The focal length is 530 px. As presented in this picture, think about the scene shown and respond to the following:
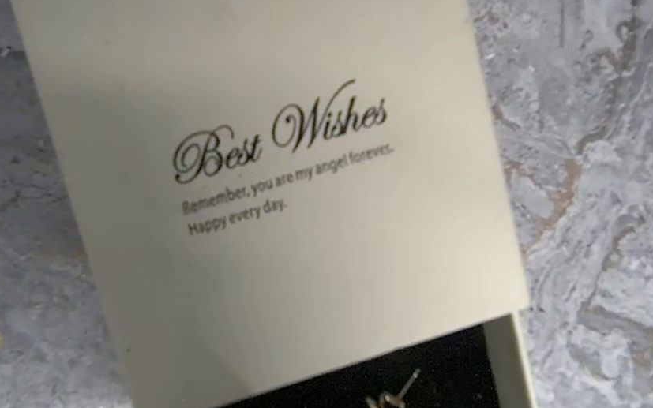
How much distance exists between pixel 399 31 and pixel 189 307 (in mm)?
61

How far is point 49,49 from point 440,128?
71 mm

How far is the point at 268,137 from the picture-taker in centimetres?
9.6

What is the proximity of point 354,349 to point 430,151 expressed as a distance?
1.48 inches

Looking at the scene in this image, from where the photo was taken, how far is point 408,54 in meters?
0.099

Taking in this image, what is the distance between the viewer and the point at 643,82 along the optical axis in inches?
5.81

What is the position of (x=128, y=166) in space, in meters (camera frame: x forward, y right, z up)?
(0.091, -0.036, 0.006)

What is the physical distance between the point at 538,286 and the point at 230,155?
9.3cm

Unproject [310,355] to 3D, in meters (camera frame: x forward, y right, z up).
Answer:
(0.100, -0.004, -0.027)

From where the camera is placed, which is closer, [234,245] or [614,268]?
[234,245]

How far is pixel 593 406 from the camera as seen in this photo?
152 millimetres

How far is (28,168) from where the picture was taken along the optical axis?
0.121 meters

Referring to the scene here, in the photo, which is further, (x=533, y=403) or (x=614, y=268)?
(x=614, y=268)

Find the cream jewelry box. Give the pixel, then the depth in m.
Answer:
[266,136], 0.096 m

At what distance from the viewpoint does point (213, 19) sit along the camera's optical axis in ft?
0.303

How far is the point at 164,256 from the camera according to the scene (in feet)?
0.306

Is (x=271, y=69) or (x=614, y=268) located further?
(x=614, y=268)

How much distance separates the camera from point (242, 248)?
96 mm
